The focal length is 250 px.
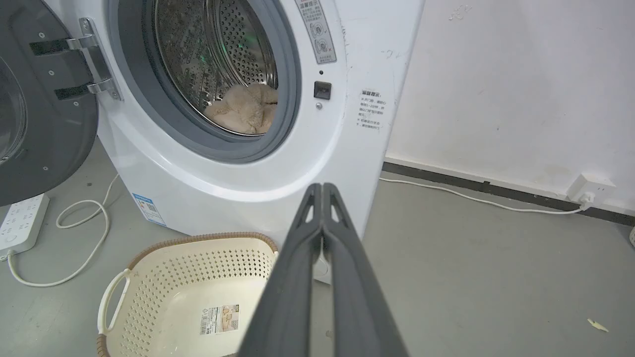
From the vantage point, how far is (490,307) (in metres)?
0.57

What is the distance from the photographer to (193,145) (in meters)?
0.47

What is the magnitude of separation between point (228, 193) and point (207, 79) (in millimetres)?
296

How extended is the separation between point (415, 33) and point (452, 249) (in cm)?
65.6

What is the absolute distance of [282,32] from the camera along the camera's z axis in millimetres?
293

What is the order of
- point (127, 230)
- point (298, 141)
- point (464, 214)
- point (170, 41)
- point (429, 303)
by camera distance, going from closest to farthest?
point (298, 141), point (170, 41), point (429, 303), point (127, 230), point (464, 214)

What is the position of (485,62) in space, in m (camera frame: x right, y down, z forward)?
(0.476, -0.316, 0.660)

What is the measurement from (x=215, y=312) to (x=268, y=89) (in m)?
0.54

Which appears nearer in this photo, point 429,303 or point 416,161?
point 429,303

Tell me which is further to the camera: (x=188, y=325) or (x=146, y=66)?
(x=188, y=325)

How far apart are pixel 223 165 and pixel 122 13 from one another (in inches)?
11.17

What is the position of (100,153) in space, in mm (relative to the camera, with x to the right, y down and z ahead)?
(-921, -94, 1018)

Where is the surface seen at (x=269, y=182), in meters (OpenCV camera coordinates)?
(-0.087, 0.013, 0.458)

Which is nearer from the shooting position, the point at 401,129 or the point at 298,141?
the point at 298,141

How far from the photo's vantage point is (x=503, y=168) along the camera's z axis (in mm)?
804

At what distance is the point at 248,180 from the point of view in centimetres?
47.5

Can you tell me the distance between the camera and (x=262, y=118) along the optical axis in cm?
58.3

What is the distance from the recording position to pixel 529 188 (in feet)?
2.63

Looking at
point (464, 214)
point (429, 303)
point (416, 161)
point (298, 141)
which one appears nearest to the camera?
point (298, 141)

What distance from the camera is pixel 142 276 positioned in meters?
0.49

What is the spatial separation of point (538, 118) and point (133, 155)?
108.0cm

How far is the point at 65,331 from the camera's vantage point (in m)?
0.50

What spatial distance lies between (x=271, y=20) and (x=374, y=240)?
619 millimetres
